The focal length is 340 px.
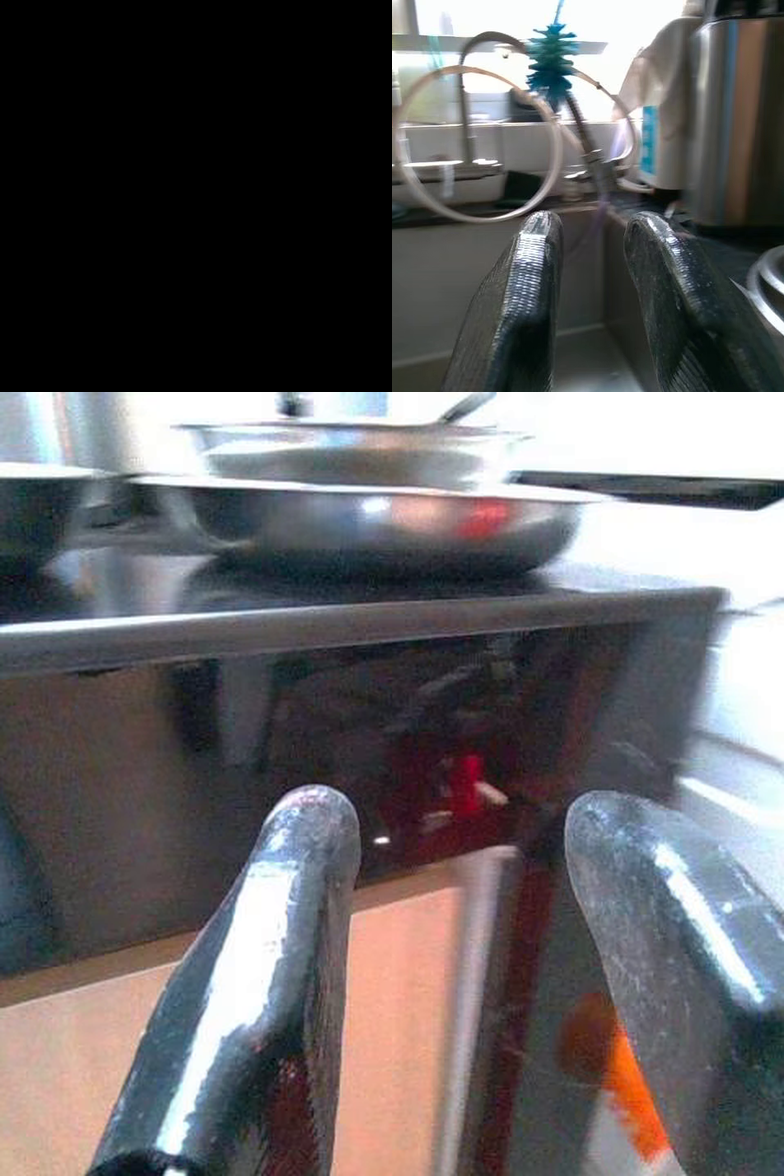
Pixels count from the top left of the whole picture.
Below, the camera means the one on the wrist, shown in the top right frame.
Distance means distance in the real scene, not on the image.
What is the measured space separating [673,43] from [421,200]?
39.9cm

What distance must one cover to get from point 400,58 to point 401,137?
0.400 ft

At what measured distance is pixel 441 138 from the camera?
0.495 m

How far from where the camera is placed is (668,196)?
50.7 centimetres

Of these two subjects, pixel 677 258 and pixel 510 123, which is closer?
pixel 677 258

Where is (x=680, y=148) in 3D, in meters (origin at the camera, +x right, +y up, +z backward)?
(0.126, 0.065, -0.458)

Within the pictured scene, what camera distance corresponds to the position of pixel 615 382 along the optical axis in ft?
1.541

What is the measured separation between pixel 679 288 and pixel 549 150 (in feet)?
1.623

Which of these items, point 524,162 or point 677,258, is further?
point 524,162

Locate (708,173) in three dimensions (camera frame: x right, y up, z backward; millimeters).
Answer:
(138, 25, -384)

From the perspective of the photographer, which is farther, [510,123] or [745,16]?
[510,123]

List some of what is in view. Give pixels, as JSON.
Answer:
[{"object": "bright window", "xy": [473, 23]}]

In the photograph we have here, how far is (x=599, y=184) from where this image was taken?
395 millimetres

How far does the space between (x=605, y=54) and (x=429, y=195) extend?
369mm

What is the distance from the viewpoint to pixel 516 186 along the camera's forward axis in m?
0.532

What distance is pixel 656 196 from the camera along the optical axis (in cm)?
52.5

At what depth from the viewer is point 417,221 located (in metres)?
0.456

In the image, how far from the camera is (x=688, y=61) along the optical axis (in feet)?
1.395
